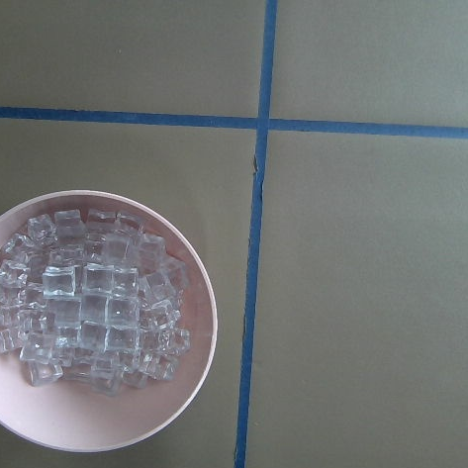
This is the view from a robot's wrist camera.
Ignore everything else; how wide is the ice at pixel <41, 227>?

About 0.021 m

